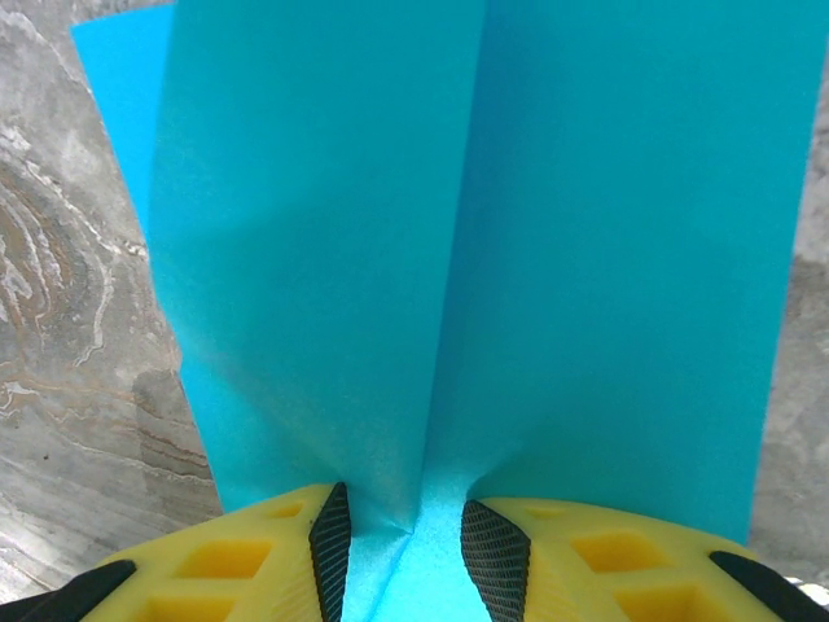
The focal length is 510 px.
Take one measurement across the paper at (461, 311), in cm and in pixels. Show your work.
Actual span ≈ 8.1 cm
Edge pixels: (166, 311), (780, 311)
Apparent span = 780 − 166 = 614 px
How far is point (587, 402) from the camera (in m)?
0.068
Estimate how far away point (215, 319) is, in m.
0.078
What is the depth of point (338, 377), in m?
0.079
